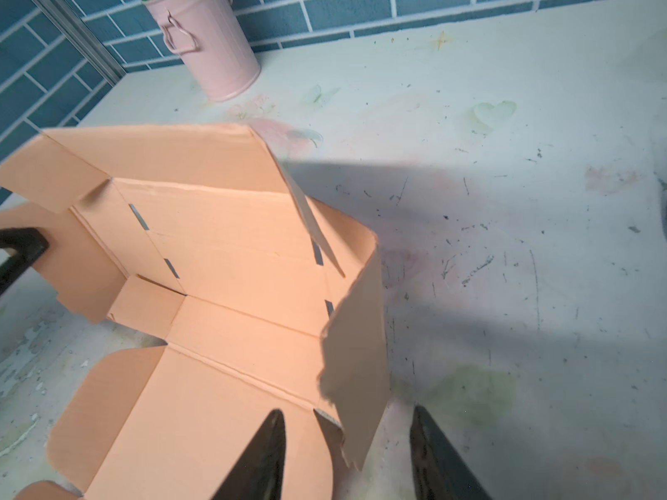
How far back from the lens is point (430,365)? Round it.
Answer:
Roughly 17 cm
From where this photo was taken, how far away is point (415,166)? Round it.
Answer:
Roughly 25 cm
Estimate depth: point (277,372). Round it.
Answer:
Roughly 19 cm
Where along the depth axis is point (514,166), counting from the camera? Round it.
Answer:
Roughly 22 cm
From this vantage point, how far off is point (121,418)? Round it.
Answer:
Roughly 20 cm
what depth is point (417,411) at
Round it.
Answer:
Roughly 9 cm
